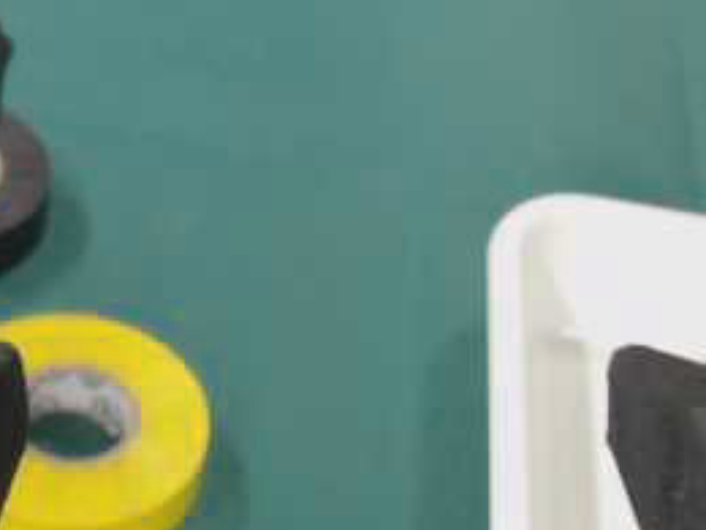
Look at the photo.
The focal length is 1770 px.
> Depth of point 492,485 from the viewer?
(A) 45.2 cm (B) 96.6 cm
(A) 45.2 cm
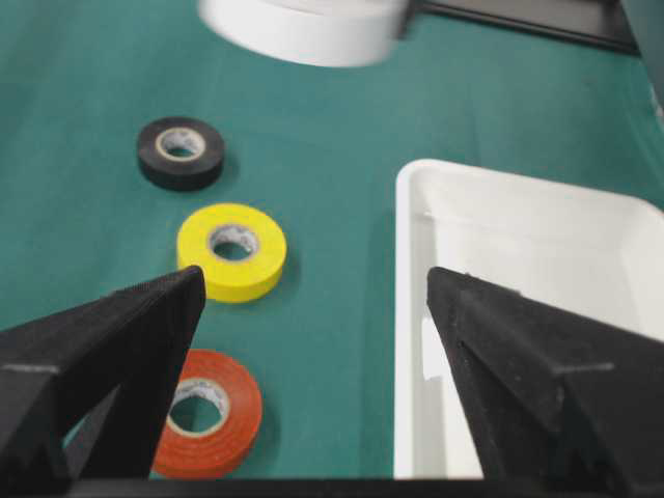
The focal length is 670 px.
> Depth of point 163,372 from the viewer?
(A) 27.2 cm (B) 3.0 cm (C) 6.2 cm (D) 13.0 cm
(D) 13.0 cm
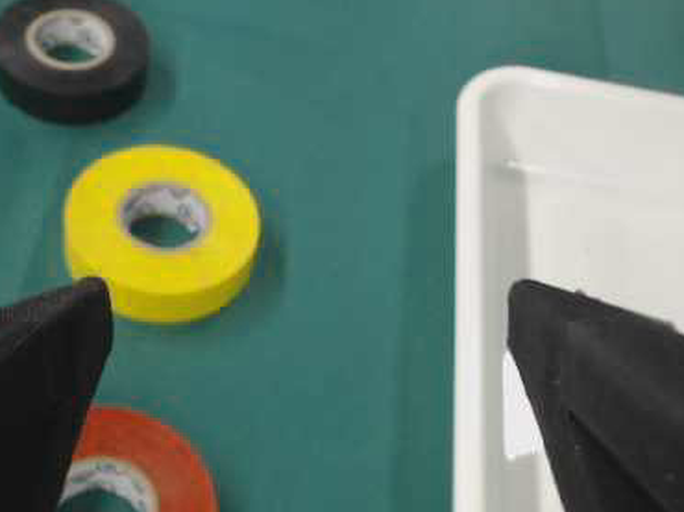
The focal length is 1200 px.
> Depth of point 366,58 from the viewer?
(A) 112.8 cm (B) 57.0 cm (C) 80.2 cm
(B) 57.0 cm
